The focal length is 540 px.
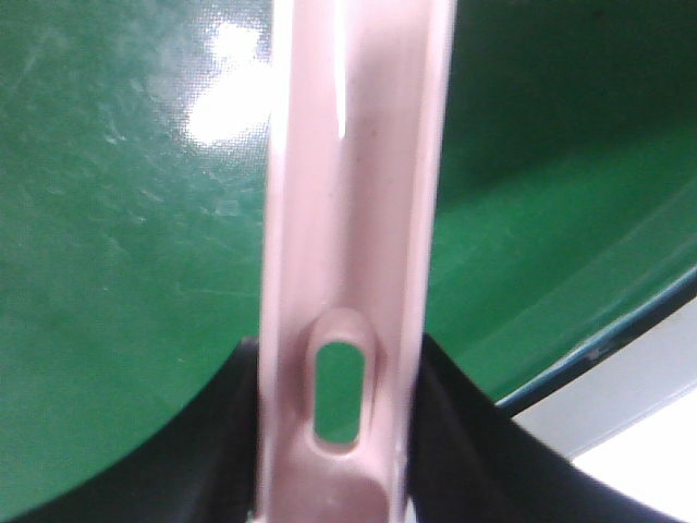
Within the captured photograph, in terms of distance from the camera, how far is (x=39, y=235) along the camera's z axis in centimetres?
22.0

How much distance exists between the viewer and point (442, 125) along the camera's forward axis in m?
0.175

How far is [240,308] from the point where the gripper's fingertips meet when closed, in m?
0.112

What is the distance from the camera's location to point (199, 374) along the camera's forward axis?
0.247 m

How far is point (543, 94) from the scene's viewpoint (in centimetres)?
16.8

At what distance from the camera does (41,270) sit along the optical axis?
22.9 cm

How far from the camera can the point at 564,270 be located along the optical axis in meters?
0.197

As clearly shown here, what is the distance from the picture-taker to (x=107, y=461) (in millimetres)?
290

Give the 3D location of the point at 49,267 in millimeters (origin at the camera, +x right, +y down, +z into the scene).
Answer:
(-119, 12, 228)

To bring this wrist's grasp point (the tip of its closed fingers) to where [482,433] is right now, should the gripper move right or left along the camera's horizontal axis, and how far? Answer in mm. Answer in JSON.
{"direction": "right", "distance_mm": 21}

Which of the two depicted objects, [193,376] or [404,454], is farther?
[193,376]

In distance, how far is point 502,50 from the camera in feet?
0.535

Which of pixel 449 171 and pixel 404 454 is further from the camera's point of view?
pixel 449 171

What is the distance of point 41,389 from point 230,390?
223mm

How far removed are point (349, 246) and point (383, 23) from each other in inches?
1.82

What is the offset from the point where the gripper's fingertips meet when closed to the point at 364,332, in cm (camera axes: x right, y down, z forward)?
(0.7, -0.9, -0.2)

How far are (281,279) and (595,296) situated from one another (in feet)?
0.471

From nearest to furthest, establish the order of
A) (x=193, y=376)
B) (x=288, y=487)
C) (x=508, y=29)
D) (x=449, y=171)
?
(x=288, y=487) → (x=508, y=29) → (x=449, y=171) → (x=193, y=376)

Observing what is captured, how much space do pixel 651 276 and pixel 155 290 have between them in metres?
0.191

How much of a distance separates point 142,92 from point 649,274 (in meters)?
0.189

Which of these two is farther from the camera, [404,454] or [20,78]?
[20,78]

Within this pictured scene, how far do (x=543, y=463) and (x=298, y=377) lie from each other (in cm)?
4.2

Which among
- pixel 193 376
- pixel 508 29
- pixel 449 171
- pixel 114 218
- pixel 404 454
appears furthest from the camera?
pixel 193 376

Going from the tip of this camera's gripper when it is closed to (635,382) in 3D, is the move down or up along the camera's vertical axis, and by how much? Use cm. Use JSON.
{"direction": "down", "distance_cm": 2.0}

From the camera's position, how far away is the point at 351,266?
0.114 metres

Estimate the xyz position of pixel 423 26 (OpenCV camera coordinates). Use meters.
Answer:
(0.018, -0.043, 0.109)

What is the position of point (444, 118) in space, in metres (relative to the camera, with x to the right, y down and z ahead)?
(0.037, -0.040, 0.176)
